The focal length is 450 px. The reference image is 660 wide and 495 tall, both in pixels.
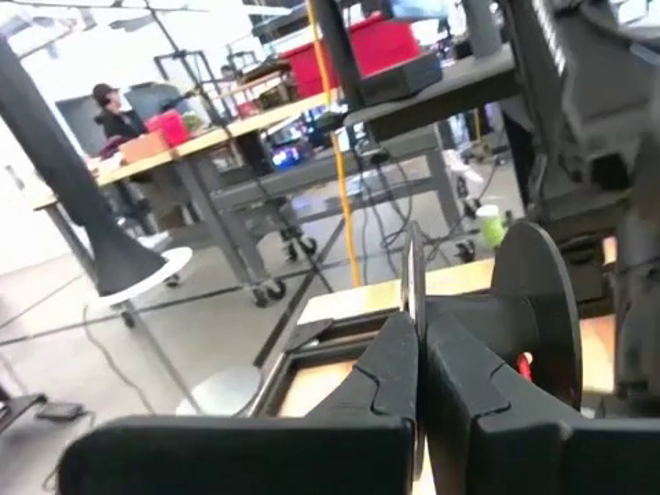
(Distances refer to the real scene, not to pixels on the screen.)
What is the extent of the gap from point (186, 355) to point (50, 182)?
121.0 cm

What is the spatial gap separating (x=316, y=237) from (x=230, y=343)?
1148mm

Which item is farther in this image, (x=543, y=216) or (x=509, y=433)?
(x=543, y=216)

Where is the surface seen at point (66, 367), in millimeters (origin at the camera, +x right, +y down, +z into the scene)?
(-1639, 755, 2950)

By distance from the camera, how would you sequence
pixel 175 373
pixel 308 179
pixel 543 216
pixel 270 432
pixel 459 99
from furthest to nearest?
pixel 308 179
pixel 175 373
pixel 459 99
pixel 543 216
pixel 270 432

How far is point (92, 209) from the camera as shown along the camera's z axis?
1.622m

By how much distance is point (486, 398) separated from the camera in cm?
6.0

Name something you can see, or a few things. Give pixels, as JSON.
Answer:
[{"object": "reel", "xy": [413, 281]}]

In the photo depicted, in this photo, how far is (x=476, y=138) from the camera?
140.35 inches

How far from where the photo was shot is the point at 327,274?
106.70 inches

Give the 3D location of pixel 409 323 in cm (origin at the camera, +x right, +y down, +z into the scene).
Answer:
(1.7, 1.6, 9.1)

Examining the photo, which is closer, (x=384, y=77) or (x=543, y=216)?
(x=543, y=216)

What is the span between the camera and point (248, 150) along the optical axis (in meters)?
2.758

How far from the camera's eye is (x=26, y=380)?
3.012 meters

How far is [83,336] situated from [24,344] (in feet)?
2.368

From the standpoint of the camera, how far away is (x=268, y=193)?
233.3cm

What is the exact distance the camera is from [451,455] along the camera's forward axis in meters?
0.071

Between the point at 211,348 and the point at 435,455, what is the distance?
2.492 m
